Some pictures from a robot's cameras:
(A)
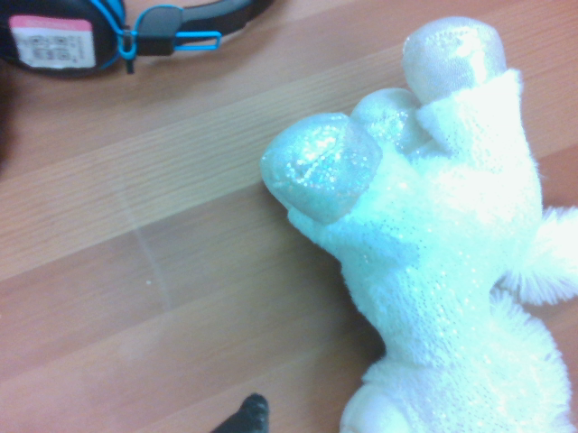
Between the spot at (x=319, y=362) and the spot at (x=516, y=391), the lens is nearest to the spot at (x=516, y=391).
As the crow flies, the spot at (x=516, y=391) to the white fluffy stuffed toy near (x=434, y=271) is 5.4 centimeters.
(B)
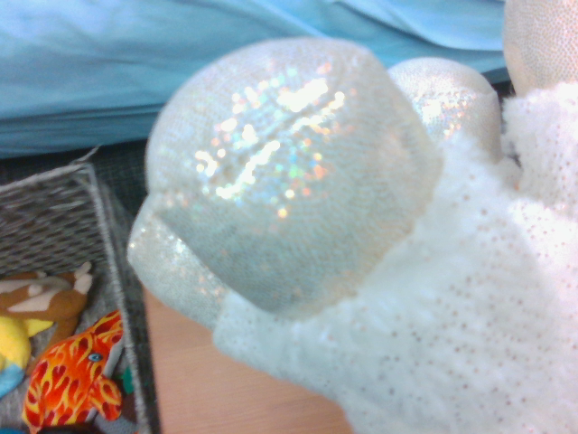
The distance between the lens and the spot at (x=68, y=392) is 78.7 centimeters.
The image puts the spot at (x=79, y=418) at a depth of 78.2 centimeters.
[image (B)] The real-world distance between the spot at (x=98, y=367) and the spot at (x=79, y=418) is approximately 7.2 centimeters.
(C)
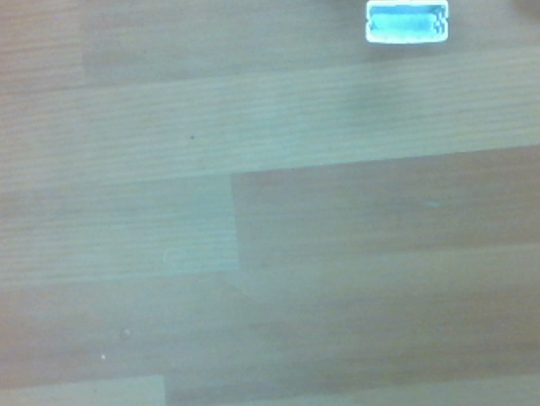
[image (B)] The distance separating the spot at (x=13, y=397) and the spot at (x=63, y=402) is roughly 10.9 centimeters.
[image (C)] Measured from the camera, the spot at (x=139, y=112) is 44.2 centimeters away.
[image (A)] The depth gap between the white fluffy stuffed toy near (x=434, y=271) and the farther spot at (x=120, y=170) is 6.7 centimeters.
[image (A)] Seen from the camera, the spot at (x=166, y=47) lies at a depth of 26.3 centimeters.
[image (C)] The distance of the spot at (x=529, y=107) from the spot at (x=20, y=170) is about 22.8 centimeters.
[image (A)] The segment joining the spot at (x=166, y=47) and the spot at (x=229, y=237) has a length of 9.6 centimeters.
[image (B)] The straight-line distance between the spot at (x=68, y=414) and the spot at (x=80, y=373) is 5.7 centimeters.
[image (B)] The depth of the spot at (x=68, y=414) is 78.1 centimeters.
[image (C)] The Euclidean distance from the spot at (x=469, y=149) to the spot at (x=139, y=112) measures 14.8 centimeters.
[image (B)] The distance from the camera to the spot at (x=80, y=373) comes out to 79.4 centimeters.
